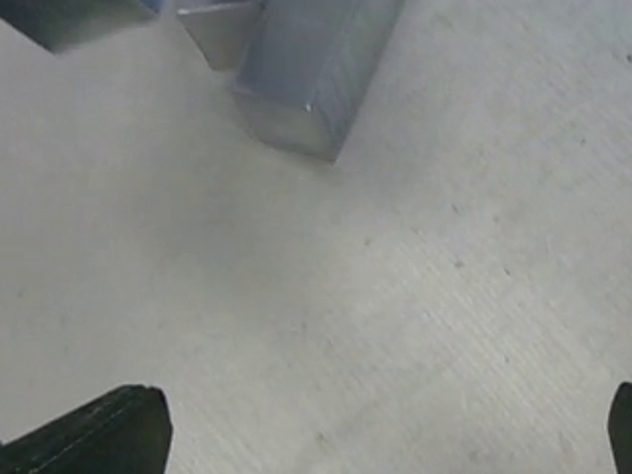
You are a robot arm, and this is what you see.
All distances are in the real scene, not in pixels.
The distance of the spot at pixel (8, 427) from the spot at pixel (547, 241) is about 23.8 centimetres.
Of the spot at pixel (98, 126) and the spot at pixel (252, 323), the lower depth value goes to the spot at pixel (252, 323).
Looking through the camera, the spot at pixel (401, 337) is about 31.2 centimetres away.
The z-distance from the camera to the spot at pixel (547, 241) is 31.2 centimetres.
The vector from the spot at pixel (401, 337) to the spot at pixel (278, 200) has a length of 8.3 centimetres.
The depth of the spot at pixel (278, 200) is 34.7 centimetres.
